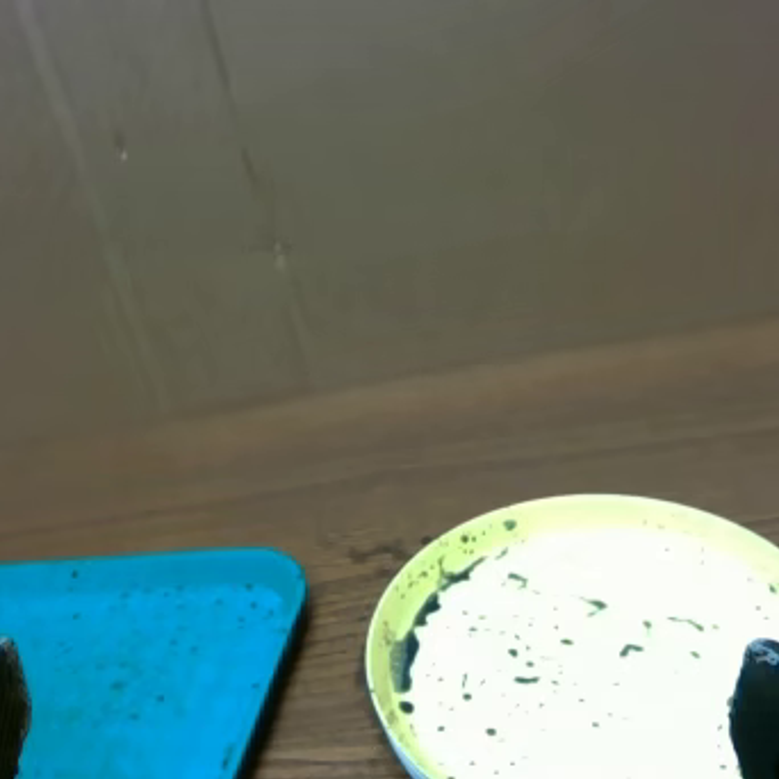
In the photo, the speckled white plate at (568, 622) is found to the right of the gripper.
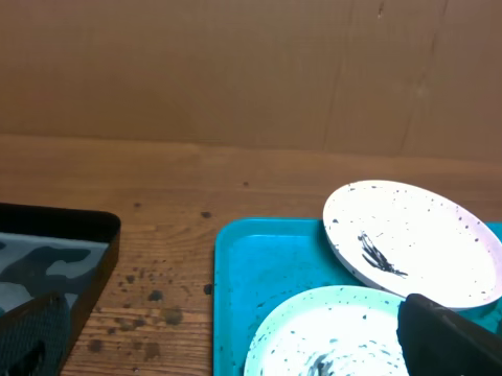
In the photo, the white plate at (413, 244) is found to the right of the gripper.
